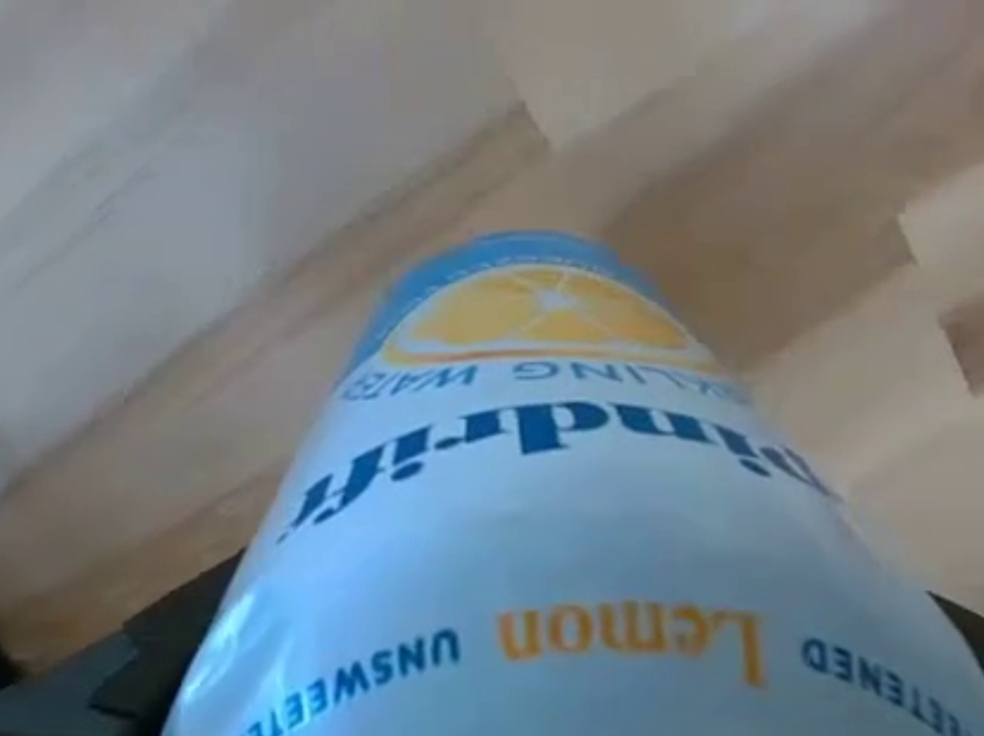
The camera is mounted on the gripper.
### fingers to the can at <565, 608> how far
The can at <565, 608> is 6.1 cm away.

